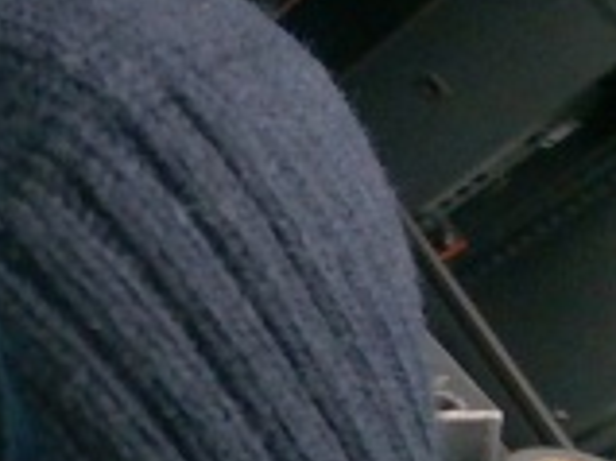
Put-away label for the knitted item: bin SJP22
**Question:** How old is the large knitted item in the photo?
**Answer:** The photo can't show how old the knitted item is, so I can't tell.

**Question:** Pixel column 118, row 222 is how far from the camera? In metres, please. Digits only.
**Answer:** 0.061

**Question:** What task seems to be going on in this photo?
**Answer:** It isn't clear, but a knitted item is right up close to the camera, so it may be being handled.

**Question:** Compare the depth of pixel column 98, row 369 and pixel column 385, row 91. Which is farther?
**Answer:** pixel column 385, row 91

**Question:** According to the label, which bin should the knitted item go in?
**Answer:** It should go in bin SJP22.

**Question:** camera to the spot @ column 79, row 273 distance pls
In metres, please. Digits only.
**Answer:** 0.060

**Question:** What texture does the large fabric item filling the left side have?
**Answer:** It has a ribbed knit texture with raised ridges and darker grooves.

**Question:** How far would I have to move to get from the spot @ column 79, row 273 to pixel column 385, row 91 in a straight line? In metres, please. Digits only.
**Answer:** 1.372

